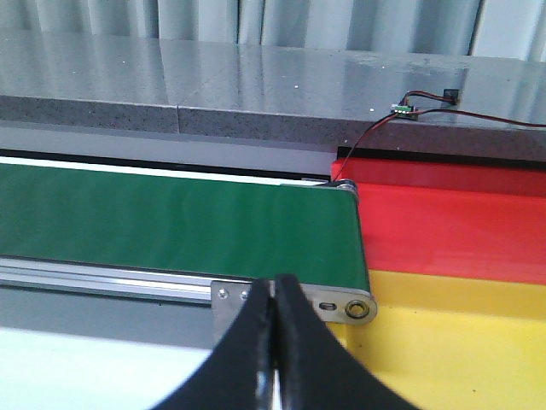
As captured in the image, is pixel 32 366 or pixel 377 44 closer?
pixel 32 366

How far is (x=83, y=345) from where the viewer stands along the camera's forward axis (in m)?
0.324

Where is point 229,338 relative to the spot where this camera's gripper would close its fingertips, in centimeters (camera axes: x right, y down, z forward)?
(-1.1, -0.4, -3.4)

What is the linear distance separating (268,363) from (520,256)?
44.7cm

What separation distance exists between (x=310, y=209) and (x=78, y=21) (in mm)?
1060

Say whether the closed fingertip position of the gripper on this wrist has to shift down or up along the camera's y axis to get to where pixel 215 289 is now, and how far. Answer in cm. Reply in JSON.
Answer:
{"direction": "down", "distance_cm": 3.4}

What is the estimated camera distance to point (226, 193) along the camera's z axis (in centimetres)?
40.4

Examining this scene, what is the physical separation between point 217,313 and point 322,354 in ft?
0.781

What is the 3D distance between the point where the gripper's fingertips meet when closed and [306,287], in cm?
17.5

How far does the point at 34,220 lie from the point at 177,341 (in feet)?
0.509

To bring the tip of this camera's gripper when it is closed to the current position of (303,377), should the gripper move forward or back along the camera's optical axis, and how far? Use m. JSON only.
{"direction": "back", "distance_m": 0.048}

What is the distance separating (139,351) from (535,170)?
0.528 meters

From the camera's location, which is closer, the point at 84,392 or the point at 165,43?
the point at 84,392

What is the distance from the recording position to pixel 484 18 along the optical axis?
1036 millimetres

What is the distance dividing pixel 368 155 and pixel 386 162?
27 millimetres

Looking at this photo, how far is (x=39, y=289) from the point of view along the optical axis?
35.9 cm

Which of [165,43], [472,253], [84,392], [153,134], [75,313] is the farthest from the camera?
[165,43]

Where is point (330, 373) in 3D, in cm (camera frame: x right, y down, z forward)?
(1.0, 2.9, 7.0)

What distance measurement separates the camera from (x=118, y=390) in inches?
11.47

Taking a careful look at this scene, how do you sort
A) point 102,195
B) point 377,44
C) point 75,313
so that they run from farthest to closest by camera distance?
point 377,44 > point 102,195 > point 75,313

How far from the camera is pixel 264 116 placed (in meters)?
0.555

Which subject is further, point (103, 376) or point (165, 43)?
point (165, 43)

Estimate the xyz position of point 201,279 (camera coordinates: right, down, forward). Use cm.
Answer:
(-4.8, 5.9, 29.5)

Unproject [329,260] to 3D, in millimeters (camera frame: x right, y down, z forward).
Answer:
(44, 49, 314)

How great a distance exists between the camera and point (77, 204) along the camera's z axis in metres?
0.376

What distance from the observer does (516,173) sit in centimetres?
55.4

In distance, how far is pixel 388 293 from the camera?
0.369m
